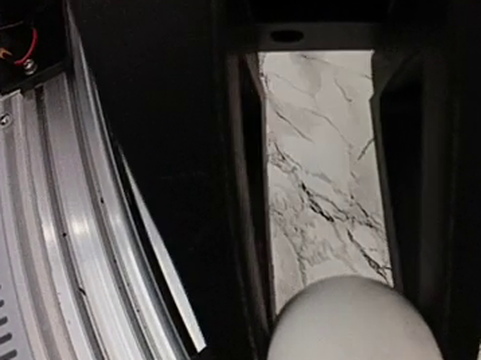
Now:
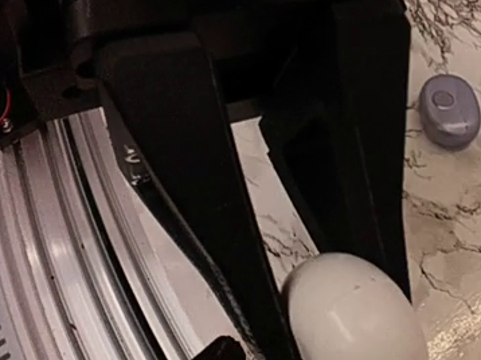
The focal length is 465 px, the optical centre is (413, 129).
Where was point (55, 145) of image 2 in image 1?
[82, 95]
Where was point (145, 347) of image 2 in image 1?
[166, 321]
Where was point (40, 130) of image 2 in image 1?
[67, 75]
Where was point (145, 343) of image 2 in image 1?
[166, 316]
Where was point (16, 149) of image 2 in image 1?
[38, 95]
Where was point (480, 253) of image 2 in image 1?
out of view
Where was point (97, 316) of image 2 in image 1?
[111, 280]
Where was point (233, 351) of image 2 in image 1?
on the gripper
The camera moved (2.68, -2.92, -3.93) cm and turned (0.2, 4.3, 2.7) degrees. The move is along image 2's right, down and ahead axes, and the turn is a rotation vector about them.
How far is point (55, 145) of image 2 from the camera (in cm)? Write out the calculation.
Match in image 1: (82, 95)
Lens distortion: too large to triangulate
Depth by eye ≈ 29.9 cm
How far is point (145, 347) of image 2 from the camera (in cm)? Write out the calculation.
Match in image 1: (166, 321)
Lens distortion: too large to triangulate
Depth by eye ≈ 24.0 cm
